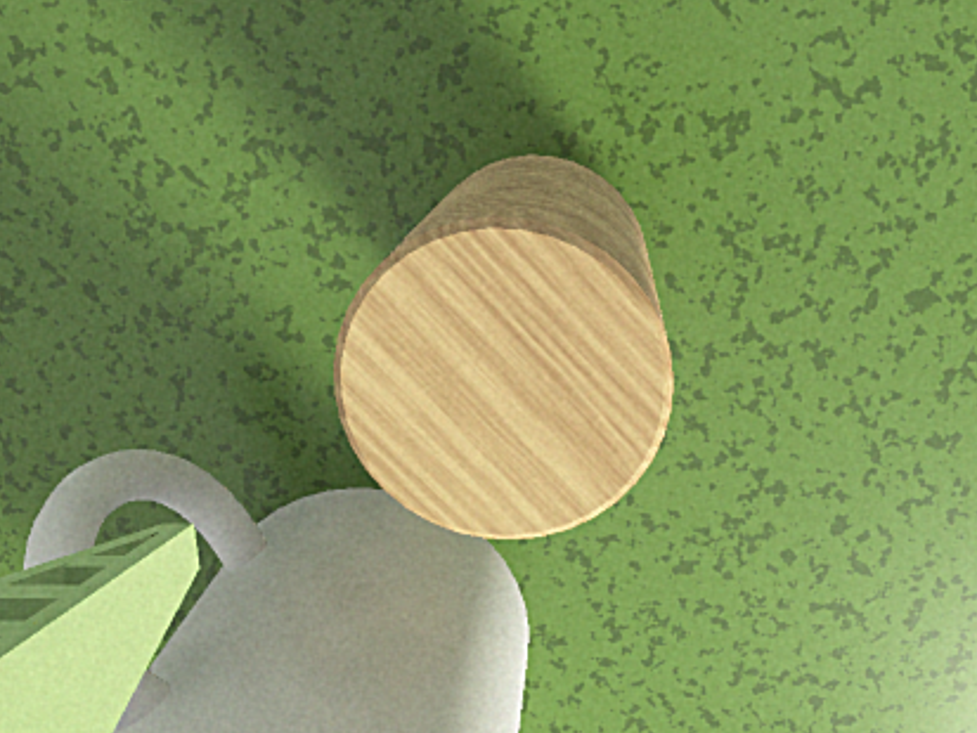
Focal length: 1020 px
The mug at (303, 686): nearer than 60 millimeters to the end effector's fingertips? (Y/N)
N.
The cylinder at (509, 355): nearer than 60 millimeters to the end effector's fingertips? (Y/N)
Y.
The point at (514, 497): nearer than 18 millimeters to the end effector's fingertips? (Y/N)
N.
